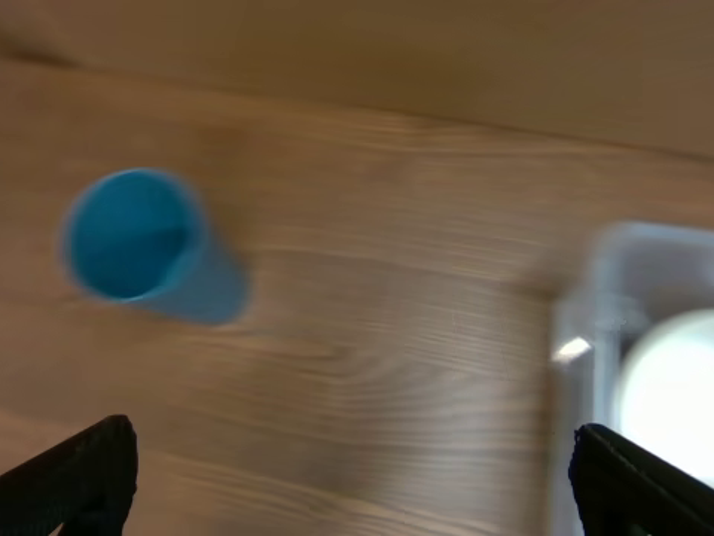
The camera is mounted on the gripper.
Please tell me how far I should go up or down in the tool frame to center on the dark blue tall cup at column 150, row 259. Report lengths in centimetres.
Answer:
It's 10.3 centimetres down.
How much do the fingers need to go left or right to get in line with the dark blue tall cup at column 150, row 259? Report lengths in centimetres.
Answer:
Should be 18.0 centimetres left.
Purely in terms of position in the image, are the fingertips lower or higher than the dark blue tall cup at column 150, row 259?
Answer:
In the image, the fingertips appear lower than the dark blue tall cup at column 150, row 259.
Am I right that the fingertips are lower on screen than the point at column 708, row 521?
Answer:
No.
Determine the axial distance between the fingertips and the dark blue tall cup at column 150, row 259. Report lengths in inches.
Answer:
Estimated 12.0 inches.
